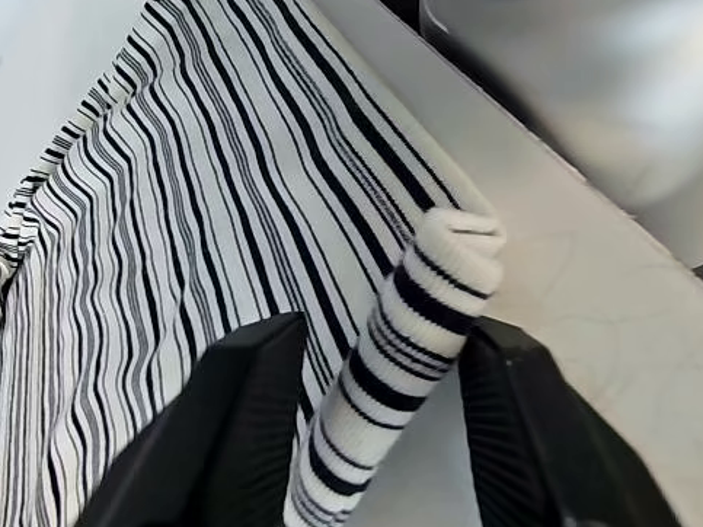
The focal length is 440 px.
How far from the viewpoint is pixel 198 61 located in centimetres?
23.9

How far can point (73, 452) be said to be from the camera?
200mm

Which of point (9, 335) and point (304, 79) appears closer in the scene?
point (304, 79)

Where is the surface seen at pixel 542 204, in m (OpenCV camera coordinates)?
(0.046, -0.014, 0.105)

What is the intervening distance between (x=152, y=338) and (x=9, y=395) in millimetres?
174

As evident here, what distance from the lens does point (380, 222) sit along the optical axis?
0.414 feet

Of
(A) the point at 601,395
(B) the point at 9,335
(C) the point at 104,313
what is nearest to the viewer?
(A) the point at 601,395

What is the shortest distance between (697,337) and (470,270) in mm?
47

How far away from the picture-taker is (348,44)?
0.164 m

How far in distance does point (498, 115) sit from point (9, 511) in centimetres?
29.9

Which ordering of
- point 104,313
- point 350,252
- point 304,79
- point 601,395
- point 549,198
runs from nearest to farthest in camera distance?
point 601,395 → point 549,198 → point 350,252 → point 304,79 → point 104,313

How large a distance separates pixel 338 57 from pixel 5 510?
280 mm

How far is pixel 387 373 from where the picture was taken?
0.085 metres

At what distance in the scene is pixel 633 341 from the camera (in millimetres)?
84

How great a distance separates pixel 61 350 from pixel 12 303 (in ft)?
0.338

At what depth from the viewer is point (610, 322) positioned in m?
0.087

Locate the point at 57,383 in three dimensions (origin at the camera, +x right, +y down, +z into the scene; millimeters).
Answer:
(-156, 65, 246)

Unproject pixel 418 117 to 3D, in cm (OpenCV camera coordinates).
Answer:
(2.0, -4.3, 13.3)

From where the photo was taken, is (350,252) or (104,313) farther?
(104,313)

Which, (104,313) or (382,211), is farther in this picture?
(104,313)

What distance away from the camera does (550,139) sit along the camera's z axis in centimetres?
12.4

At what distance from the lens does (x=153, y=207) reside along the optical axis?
0.252m

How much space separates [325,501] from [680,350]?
0.259 ft
